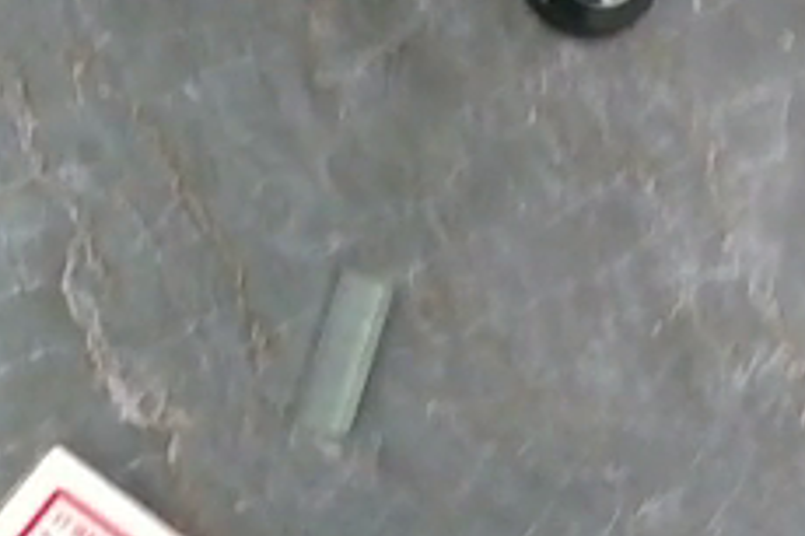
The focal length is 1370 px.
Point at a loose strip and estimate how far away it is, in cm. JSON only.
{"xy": [344, 355], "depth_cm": 30.5}
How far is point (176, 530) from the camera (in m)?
0.290
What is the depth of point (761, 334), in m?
0.358
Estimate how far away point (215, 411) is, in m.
0.293
